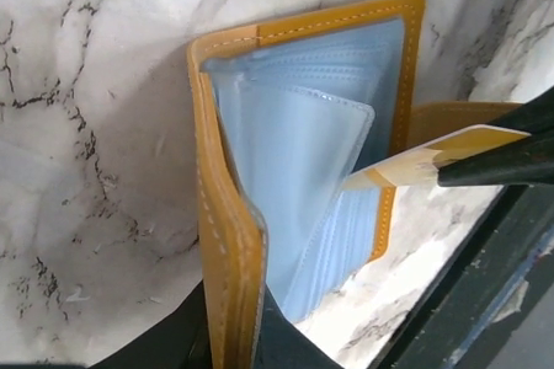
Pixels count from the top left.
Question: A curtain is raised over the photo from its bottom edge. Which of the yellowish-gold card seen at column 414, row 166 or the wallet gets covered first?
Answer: the yellowish-gold card

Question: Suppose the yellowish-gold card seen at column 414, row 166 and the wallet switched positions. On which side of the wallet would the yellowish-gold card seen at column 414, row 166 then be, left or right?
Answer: left

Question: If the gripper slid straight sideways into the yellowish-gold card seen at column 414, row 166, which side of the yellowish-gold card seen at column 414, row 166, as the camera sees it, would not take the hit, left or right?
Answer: right

